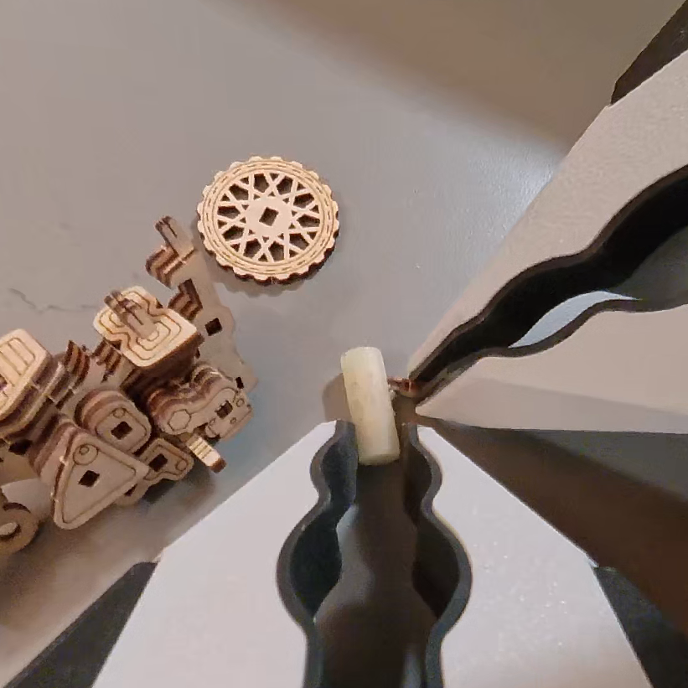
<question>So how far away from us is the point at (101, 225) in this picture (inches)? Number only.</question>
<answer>6.9</answer>
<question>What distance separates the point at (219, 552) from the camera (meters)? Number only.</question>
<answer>0.094</answer>
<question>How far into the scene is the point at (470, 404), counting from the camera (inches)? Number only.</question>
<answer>5.5</answer>
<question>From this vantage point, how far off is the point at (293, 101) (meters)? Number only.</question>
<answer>0.194</answer>
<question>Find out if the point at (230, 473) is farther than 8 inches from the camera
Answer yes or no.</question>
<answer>no</answer>
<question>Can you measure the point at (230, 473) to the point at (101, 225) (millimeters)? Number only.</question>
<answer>69</answer>
